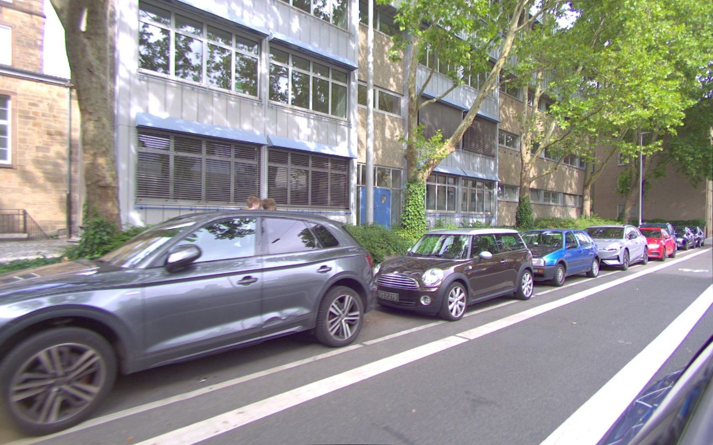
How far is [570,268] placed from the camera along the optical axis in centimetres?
948

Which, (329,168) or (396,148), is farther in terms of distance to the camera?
(396,148)

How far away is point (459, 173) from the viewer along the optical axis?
21.3 m

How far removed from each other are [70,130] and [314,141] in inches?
511

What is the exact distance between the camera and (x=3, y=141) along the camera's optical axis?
16934 mm

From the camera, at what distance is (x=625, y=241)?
1234cm

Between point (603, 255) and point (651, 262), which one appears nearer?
point (603, 255)

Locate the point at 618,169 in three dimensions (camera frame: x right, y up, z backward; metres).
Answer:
(30.65, 5.40, -42.39)

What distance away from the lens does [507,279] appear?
690cm

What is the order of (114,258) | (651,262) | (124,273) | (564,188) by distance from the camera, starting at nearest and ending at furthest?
(124,273), (114,258), (651,262), (564,188)

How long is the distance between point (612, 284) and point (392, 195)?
12046 millimetres

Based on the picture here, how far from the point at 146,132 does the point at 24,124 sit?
11.4 m

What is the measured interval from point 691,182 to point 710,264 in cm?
3301

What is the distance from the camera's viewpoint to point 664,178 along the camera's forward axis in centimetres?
3647

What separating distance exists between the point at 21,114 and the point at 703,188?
54.4 metres

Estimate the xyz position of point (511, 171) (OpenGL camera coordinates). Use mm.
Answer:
(11765, 3286, -27109)

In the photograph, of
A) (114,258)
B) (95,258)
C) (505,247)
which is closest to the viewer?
(114,258)

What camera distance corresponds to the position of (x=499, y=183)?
24.8 metres

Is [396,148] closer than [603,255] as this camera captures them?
No

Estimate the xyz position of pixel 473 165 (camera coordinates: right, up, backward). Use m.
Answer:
(7.48, 3.15, -22.66)

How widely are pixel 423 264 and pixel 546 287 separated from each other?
14.6ft

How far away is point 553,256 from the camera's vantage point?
8979 mm

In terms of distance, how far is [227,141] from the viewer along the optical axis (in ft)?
41.7
